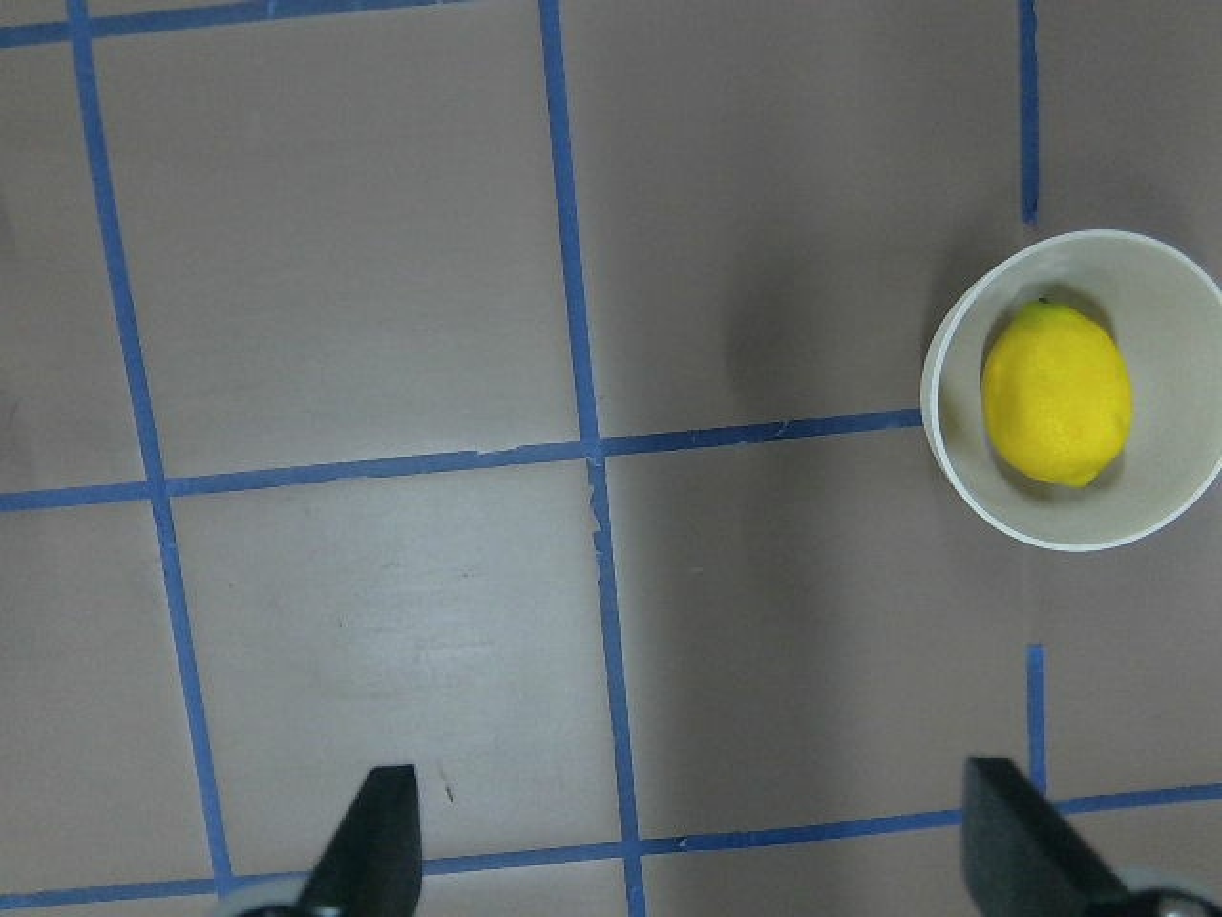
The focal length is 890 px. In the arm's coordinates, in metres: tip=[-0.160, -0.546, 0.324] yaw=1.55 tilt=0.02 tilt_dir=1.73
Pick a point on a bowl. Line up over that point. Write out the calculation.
Bowl: pixel (1131, 281)
Where the gripper would land: (632, 500)
Error right in the image: about 0.244 m
Error up in the image: about 0.111 m
Image right, in the arm's axes = (cos(yaw), sin(yaw)) = (cos(1.55), sin(1.55)) = (0.021, 1.000)
Image up, in the arm's axes = (-sin(yaw), cos(yaw)) = (-1.000, 0.021)
Move = error right * image right + error up * image up = 0.244 * (0.021, 1.000) + 0.111 * (-1.000, 0.021) = (-0.106, 0.246) m
New position = tip + move = (-0.160, -0.546) + (-0.106, 0.246) = (-0.266, -0.300) m
Length of the move = sqrt((-0.106)^2 + 0.246^2) = 0.268 m
Lined up to begin with (within 0.02 m)? 0.268 >= 0.02, so no
